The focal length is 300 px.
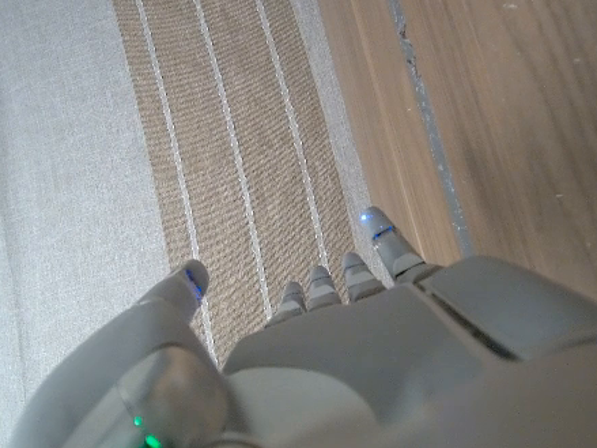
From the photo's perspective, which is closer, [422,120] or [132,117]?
[422,120]

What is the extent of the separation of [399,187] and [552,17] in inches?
9.13

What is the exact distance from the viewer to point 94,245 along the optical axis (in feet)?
1.70

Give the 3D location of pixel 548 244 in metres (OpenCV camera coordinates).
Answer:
(0.123, 0.010, 0.168)

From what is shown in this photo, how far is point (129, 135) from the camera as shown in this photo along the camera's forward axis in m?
0.53

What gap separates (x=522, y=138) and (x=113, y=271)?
0.58 metres

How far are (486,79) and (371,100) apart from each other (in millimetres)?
211

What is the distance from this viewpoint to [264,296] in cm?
50.2

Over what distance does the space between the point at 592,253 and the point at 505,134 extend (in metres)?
0.07

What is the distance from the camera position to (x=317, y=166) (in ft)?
1.70

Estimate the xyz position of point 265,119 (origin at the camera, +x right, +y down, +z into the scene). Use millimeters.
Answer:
(-59, -168, 527)

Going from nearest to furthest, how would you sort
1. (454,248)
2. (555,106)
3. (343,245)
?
1. (555,106)
2. (454,248)
3. (343,245)

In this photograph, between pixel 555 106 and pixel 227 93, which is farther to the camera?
pixel 227 93

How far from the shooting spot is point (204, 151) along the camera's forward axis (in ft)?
1.72

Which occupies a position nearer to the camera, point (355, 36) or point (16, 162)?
point (355, 36)

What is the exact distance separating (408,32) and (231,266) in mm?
383

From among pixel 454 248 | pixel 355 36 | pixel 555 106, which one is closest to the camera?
pixel 555 106

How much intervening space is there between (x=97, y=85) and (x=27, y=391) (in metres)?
0.55

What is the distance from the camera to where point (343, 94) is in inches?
20.28

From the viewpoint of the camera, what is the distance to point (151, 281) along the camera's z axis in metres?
0.51

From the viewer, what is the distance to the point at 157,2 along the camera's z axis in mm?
554

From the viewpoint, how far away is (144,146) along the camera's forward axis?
1.739ft

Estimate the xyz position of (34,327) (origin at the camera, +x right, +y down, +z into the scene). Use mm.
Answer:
(-495, 179, 510)
